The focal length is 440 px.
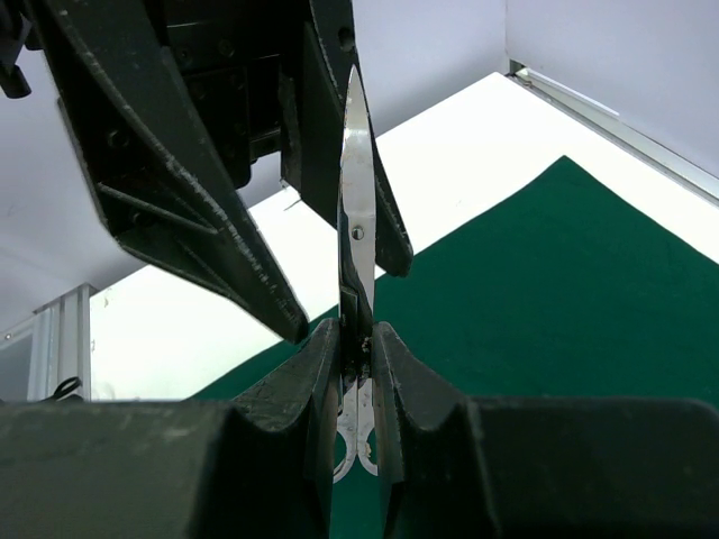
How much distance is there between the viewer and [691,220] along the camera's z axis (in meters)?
0.428

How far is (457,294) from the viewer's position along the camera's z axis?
1.502 ft

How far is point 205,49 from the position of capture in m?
0.146

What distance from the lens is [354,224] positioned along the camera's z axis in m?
0.130

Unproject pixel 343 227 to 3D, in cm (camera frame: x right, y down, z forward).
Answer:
(-0.4, -1.2, 13.0)

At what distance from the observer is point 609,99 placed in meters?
0.546

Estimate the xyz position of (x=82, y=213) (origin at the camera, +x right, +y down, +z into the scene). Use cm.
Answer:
(-37.6, -7.4, 60.0)

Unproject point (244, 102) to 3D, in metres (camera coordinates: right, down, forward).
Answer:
(-0.043, -0.063, 0.167)

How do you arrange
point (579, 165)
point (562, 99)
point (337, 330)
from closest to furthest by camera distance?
point (337, 330)
point (579, 165)
point (562, 99)

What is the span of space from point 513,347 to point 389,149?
1.124ft

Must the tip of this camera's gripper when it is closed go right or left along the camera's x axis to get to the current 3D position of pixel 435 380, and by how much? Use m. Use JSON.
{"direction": "right", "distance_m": 0.019}

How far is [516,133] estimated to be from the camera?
1.873ft

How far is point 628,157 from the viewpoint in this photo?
495mm

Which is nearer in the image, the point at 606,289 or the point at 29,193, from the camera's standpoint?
the point at 606,289

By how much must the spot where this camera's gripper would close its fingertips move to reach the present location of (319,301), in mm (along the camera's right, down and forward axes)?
(-40, 20, 360)

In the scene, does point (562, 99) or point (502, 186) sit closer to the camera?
point (502, 186)

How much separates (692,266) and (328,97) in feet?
1.355

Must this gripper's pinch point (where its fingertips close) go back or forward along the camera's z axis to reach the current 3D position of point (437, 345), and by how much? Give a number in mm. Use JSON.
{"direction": "forward", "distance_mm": 282}

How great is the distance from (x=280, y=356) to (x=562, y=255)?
0.313 meters

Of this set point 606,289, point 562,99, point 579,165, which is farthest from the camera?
point 562,99

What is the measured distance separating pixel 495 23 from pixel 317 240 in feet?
1.391

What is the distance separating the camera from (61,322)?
626mm

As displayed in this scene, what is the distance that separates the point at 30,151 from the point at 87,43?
1.779ft

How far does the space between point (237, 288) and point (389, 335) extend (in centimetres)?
4.7

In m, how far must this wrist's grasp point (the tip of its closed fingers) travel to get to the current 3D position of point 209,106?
0.093

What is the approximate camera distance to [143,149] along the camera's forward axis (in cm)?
13.9

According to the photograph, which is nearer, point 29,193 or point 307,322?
point 307,322
